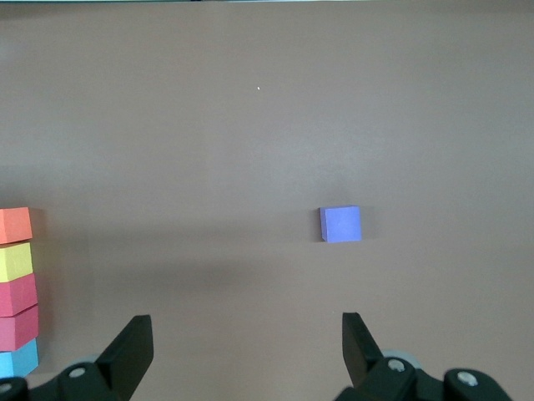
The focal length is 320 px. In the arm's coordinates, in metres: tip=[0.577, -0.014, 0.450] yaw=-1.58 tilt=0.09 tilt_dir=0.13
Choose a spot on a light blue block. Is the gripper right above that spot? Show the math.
Light blue block: at (340, 220)
Where the gripper would land: (264, 226)
Error right in the picture: about 0.133 m
Error up in the picture: about 0.012 m
Picture right, in the arm's axes = (cos(yaw), sin(yaw)) = (cos(-1.58), sin(-1.58)) = (-0.009, -1.000)
Picture up, in the arm's axes = (-sin(yaw), cos(yaw)) = (1.000, -0.009)
Move = error right * picture right + error up * picture up = 0.133 * (-0.009, -1.000) + 0.012 * (1.000, -0.009) = (0.011, -0.133) m
Goal = tip + move = (0.577, -0.014) + (0.011, -0.133) = (0.588, -0.147) m
Distance to move = sqrt(0.011^2 + (-0.133)^2) = 0.133 m
Lined up (within 0.02 m)? 0.133 >= 0.02, so no
